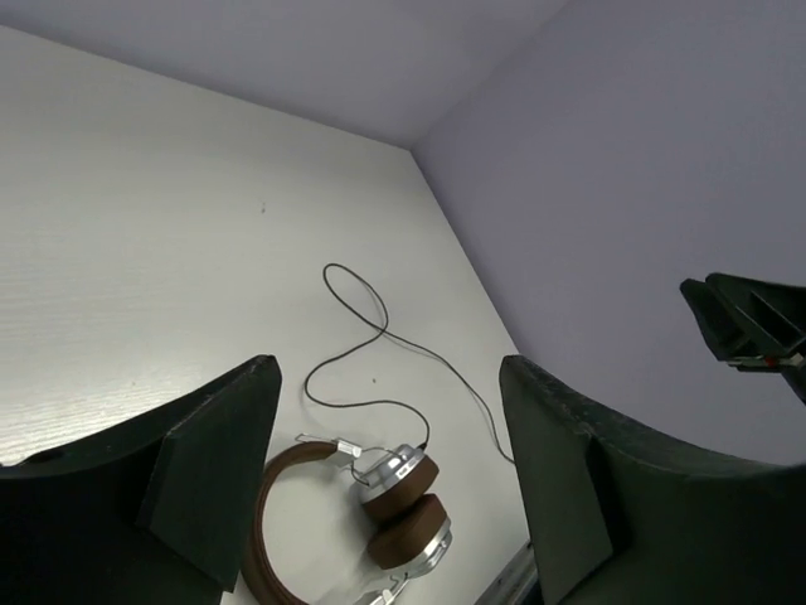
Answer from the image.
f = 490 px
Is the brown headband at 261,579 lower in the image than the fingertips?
Yes.

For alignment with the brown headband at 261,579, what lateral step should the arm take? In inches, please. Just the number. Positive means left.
+4

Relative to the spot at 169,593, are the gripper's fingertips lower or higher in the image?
Higher.

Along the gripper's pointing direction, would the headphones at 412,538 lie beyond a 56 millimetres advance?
No.

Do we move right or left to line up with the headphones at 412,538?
right

